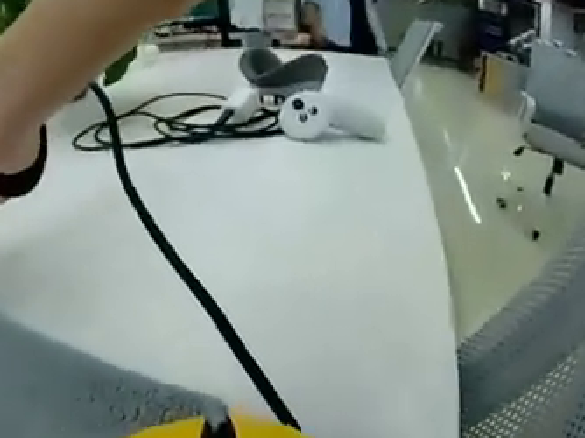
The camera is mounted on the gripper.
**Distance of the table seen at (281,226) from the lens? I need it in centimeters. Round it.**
29 centimeters.

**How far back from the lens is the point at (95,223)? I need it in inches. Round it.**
11 inches.

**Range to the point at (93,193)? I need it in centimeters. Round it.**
33 centimeters.

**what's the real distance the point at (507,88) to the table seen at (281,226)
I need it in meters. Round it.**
5.64 meters.

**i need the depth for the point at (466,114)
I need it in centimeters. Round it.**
380 centimeters.

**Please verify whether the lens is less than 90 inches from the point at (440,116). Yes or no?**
No.

